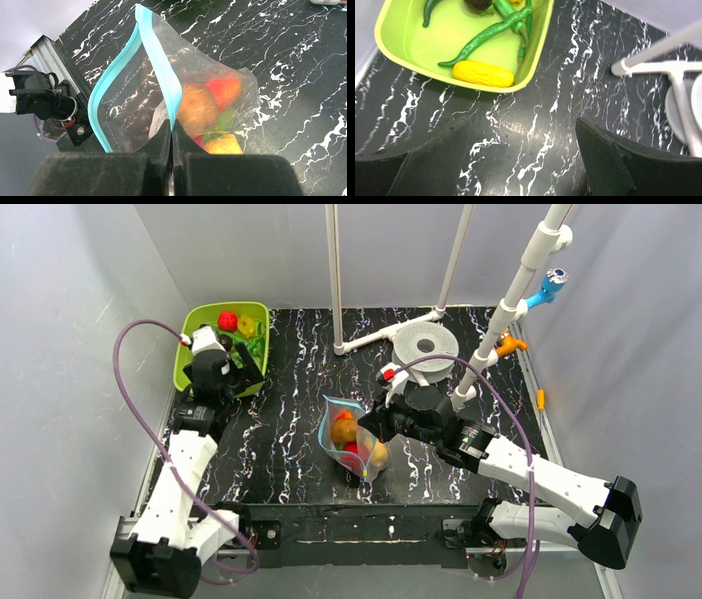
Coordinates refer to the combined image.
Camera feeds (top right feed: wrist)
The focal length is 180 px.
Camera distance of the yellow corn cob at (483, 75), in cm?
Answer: 33.7 centimeters
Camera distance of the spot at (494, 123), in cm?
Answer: 37.1 centimeters
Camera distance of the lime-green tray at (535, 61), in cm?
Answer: 33.3 centimeters
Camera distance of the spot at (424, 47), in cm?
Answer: 36.9 centimeters
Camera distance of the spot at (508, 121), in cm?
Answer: 37.8 centimeters
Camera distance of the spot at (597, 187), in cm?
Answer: 10.5 centimeters
